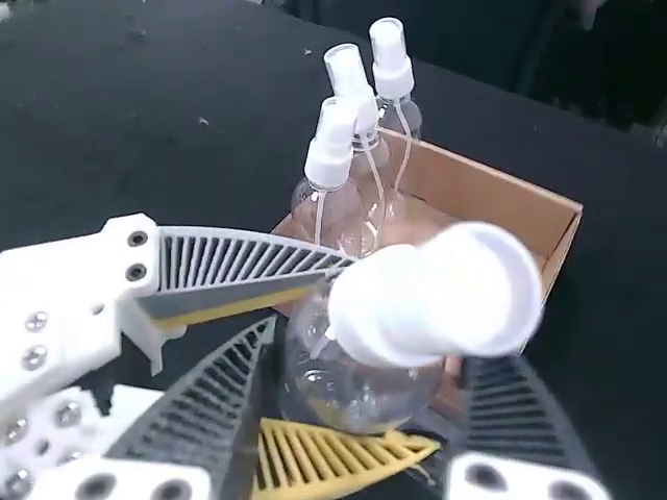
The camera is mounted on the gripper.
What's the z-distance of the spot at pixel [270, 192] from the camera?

34.8 cm

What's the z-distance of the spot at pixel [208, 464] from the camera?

8.3 cm

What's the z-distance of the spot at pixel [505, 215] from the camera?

31.6 cm

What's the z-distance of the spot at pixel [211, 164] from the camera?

36.6 cm

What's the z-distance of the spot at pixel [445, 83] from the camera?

40.4 cm

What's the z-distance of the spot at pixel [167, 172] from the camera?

36.3 cm

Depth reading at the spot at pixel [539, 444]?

8.4 cm

